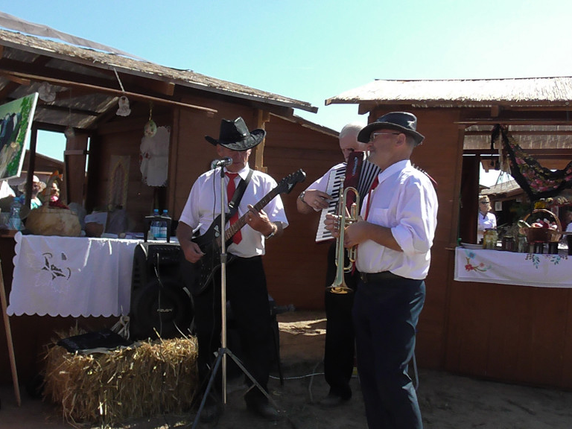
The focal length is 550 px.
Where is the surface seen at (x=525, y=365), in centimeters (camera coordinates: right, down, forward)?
(230, 145, 540)

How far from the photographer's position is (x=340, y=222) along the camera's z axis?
9.80 ft

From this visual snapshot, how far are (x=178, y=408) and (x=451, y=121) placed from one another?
381 centimetres

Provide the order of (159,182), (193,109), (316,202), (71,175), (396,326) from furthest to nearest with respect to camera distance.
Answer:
(71,175) → (159,182) → (193,109) → (316,202) → (396,326)

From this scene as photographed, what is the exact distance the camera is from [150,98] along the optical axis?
5.19 metres

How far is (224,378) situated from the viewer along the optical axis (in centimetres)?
367

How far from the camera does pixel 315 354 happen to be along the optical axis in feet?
19.7

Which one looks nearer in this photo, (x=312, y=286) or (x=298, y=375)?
(x=298, y=375)

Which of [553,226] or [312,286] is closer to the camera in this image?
[553,226]

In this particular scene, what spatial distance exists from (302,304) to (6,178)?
18.5 ft

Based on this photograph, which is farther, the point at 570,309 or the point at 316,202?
the point at 570,309

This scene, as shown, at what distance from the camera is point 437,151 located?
568cm

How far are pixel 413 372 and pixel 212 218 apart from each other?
2.65 meters

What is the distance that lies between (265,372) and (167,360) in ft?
2.48

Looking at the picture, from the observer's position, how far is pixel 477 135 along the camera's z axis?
7332 mm

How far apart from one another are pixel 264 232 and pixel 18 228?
2.26 meters

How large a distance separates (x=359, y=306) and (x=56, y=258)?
8.83ft

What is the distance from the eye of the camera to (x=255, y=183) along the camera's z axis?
4056 millimetres

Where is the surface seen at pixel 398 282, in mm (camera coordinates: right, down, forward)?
(589, 359, 2922)

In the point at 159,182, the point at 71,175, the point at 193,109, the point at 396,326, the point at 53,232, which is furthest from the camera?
the point at 71,175

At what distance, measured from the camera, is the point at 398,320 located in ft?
9.46

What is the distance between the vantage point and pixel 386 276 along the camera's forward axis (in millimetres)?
2946

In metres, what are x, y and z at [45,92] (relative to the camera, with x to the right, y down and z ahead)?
(-2.37, -1.20, 5.25)
